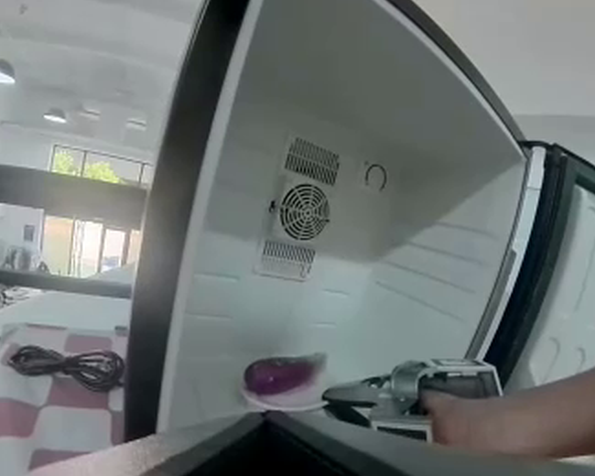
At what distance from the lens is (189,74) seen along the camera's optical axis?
126 mm

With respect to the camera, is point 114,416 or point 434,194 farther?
point 434,194

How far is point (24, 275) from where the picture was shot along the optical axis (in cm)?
44.1

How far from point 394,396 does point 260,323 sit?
23.8 centimetres

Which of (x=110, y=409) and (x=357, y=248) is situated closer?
(x=110, y=409)

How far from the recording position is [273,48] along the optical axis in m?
0.236

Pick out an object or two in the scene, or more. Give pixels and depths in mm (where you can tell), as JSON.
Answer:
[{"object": "coiled black cable", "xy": [66, 361]}, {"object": "eggplant", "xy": [286, 374], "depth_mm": 341}]

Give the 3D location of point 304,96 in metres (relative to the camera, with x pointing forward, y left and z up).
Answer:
(0.324, -0.012, 0.171)

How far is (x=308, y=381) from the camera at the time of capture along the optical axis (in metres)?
0.375

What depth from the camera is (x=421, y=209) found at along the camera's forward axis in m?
0.459

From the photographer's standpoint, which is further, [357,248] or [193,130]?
[357,248]

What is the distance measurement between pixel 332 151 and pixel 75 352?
545 millimetres

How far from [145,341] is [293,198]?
1.020ft

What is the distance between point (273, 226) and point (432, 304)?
270 millimetres

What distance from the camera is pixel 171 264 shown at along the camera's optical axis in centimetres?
13.6

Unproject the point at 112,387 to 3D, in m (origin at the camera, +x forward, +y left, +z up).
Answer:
(0.316, 0.274, -0.219)

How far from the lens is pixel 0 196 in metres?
0.375

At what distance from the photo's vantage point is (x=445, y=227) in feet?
1.367
